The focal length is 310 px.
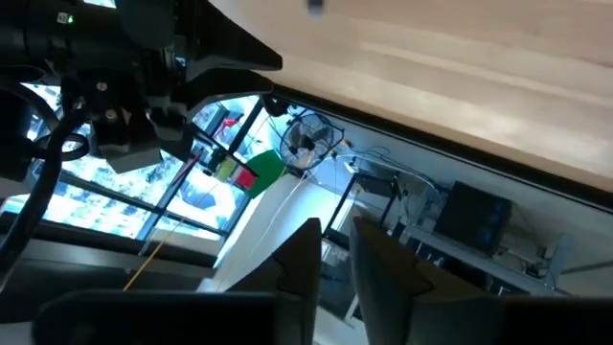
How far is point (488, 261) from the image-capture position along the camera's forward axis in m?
2.515

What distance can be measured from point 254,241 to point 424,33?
4927mm

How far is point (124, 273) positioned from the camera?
3714mm

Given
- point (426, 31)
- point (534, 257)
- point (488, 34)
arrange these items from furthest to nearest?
point (534, 257), point (426, 31), point (488, 34)

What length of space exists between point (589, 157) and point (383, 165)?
2991mm

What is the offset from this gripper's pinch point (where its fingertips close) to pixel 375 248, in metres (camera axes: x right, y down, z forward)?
(0.007, -0.001, -0.032)

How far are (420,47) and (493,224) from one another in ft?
9.075

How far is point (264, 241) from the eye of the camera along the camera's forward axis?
4.899m

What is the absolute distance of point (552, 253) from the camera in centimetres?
247.3

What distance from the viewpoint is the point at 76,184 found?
2983mm

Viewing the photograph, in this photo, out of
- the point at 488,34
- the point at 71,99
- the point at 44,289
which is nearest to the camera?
the point at 71,99

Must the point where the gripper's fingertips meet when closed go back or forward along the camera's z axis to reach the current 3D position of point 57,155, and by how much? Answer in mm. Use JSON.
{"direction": "forward", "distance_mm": 58}

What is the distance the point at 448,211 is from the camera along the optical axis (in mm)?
2782

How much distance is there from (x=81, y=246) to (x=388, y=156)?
3.279 m

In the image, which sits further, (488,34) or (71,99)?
(488,34)

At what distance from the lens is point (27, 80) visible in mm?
193

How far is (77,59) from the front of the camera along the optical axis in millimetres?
187

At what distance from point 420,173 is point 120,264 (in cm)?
352.6

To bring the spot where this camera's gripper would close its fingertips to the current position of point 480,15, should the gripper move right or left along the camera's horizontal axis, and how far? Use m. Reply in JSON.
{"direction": "right", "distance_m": 0.126}

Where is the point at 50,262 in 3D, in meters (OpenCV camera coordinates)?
(-2.506, 0.835, 2.970)

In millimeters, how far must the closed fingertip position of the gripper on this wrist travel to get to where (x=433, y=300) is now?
59

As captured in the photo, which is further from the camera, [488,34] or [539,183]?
[539,183]

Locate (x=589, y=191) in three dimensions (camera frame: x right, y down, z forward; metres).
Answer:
(0.339, 0.019, 0.372)

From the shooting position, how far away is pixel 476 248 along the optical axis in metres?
2.593

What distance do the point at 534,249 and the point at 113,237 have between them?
425.2 cm

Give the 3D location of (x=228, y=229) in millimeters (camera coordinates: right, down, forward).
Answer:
(-1261, 839, 4840)

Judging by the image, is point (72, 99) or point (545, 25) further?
point (545, 25)
